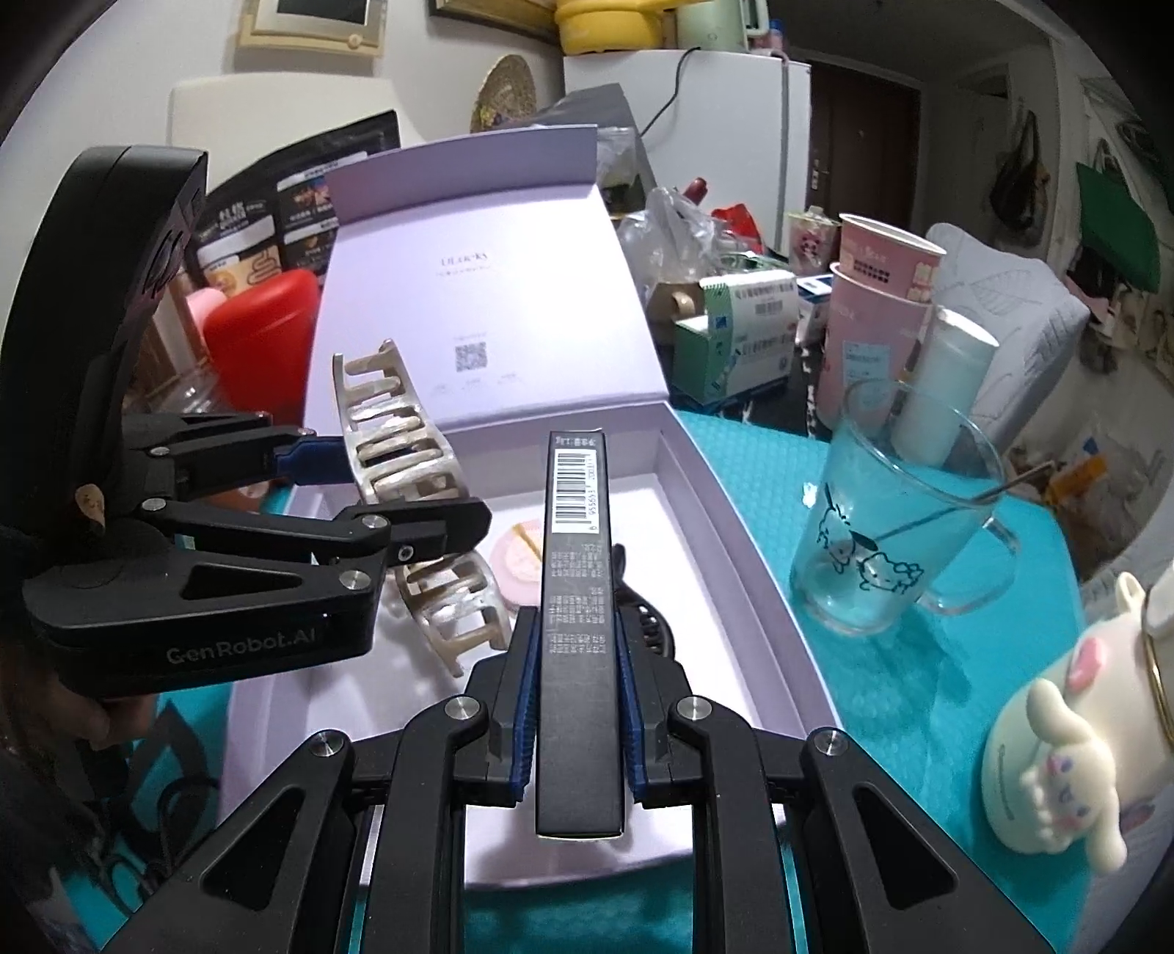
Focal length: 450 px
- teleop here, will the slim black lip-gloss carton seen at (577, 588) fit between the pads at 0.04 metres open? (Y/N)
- Y
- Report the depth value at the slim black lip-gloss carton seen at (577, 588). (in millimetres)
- Maybe 109 millimetres.
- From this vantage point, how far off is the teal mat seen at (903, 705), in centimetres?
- It's about 16.5 centimetres away.
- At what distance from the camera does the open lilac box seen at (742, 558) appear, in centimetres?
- Looks like 18.7 centimetres.
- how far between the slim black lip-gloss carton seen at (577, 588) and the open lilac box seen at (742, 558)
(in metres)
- About 0.106 metres apart.
